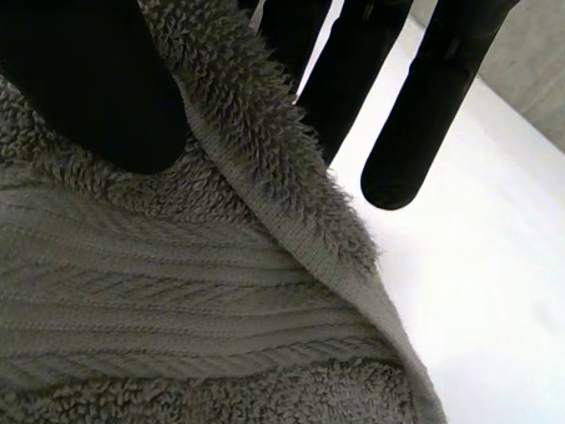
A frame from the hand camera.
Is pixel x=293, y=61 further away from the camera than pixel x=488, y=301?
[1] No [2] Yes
[1]
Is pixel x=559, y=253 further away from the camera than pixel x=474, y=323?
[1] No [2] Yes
[2]
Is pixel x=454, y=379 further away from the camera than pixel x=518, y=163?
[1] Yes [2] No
[2]
